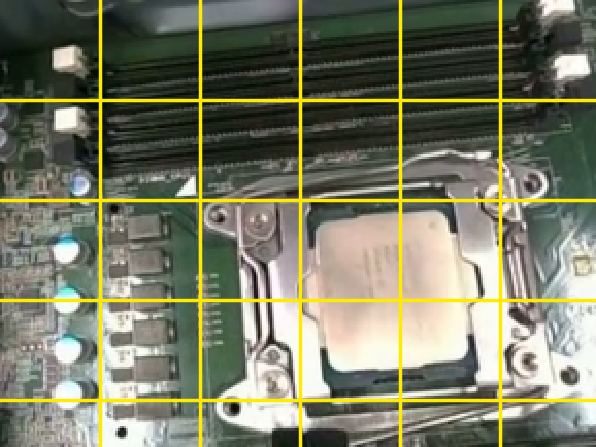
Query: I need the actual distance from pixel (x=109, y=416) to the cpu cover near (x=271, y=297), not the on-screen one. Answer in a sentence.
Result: The distance from pixel (x=109, y=416) to the cpu cover near (x=271, y=297) is 57 mm.
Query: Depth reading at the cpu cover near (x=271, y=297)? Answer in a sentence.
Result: The camera depth at the cpu cover near (x=271, y=297) is 197 mm.
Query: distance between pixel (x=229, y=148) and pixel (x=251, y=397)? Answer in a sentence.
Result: In the real scene, pixel (x=229, y=148) and pixel (x=251, y=397) are separated by 74 mm, point to point.
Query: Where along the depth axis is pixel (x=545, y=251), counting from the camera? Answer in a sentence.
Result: Pixel (x=545, y=251) sits 203 mm from the camera.
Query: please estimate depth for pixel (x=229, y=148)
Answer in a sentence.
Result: The picture puts pixel (x=229, y=148) at a depth of 210 mm.
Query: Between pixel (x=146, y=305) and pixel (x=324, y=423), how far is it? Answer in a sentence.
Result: Between pixel (x=324, y=423) and pixel (x=146, y=305), the distance is 60 mm.
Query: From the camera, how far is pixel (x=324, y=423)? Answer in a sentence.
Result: Pixel (x=324, y=423) is at a depth of 192 mm.
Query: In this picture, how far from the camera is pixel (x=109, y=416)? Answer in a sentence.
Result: Relative to the camera, pixel (x=109, y=416) sits at a depth of 195 mm.
